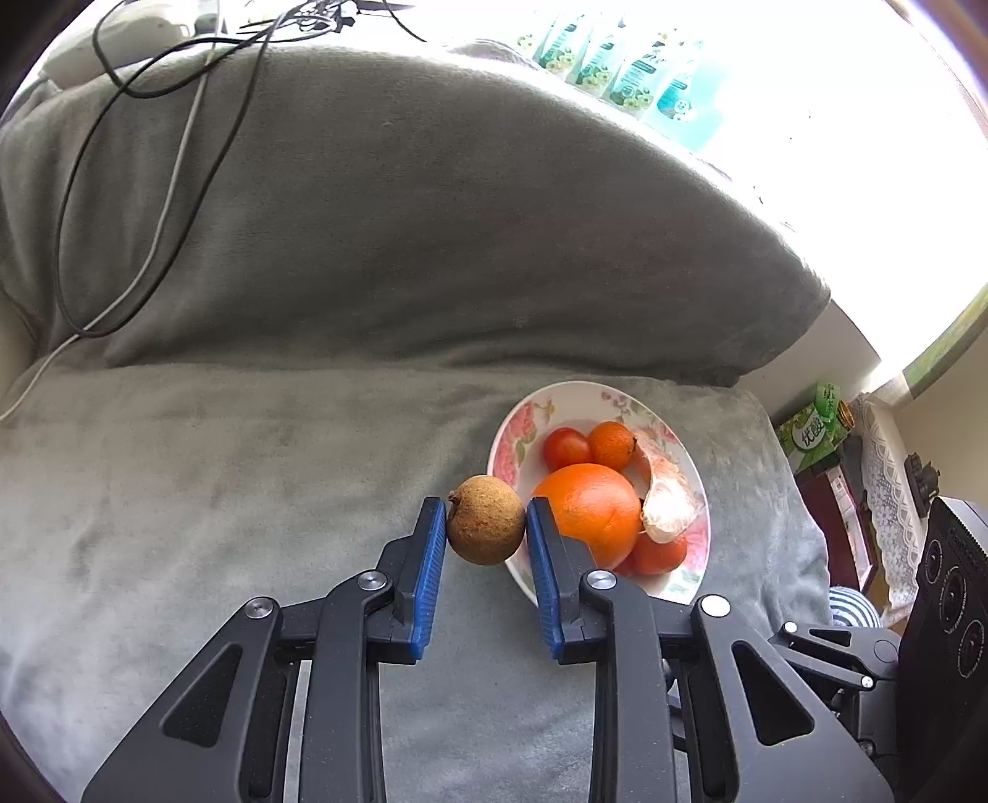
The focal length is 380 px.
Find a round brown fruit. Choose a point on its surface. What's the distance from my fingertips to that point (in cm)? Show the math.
Where the fingertips would meet: at (486, 510), depth ≈ 13.1 cm
Round brown fruit: at (486, 519), depth ≈ 11.3 cm
Forward = object depth − fingertip depth = 11.3 − 13.1 = -1.8 cm
Right of the fingertips ≈ 0.0 cm
Down from the fingertips ≈ -0.2 cm
Straight-line distance = √(forward² + right² + down²) = √((-1.8)² + 0.0² + (-0.2)²) = 1.8 cm
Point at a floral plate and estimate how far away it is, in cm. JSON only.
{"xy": [517, 433], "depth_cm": 23.5}
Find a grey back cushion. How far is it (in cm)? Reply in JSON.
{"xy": [433, 235], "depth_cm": 20.4}
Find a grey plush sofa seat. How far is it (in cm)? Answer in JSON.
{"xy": [217, 470], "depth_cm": 17.6}
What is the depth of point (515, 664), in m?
0.181
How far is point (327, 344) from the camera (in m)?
0.260
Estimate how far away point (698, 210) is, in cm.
21.0
